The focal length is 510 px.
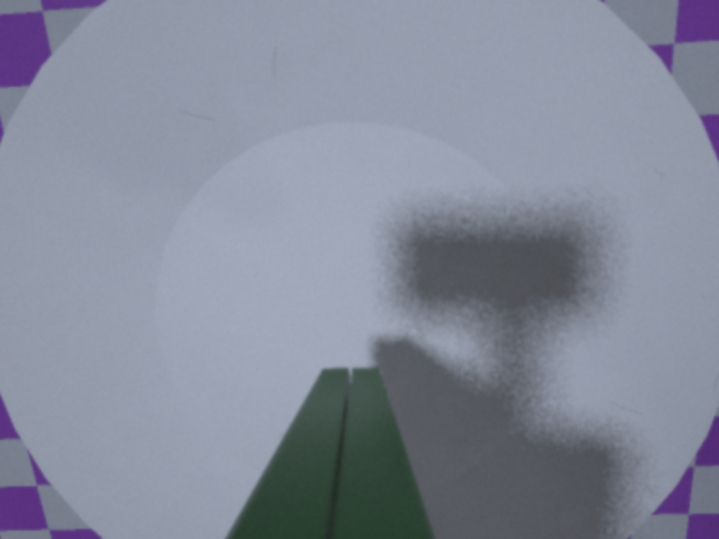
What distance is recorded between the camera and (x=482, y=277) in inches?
6.64

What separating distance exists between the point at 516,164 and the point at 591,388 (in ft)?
0.266

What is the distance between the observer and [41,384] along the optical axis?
177 millimetres

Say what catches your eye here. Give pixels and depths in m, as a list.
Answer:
- plate (352, 229): 0.167 m

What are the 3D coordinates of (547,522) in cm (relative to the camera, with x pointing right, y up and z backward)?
(6.8, -9.2, -18.3)

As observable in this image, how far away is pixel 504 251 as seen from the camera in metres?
0.166

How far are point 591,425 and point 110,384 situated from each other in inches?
6.63

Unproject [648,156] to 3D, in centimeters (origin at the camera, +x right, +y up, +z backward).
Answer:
(8.4, 3.3, -14.5)

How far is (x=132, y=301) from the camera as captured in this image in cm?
17.6

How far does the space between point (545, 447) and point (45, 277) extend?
179 millimetres

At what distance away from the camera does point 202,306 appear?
0.178 metres

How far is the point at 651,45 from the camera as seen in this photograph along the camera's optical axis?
5.91 inches

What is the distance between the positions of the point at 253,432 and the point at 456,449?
75 millimetres

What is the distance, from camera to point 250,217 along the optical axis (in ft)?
0.552

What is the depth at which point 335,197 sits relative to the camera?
0.165 m
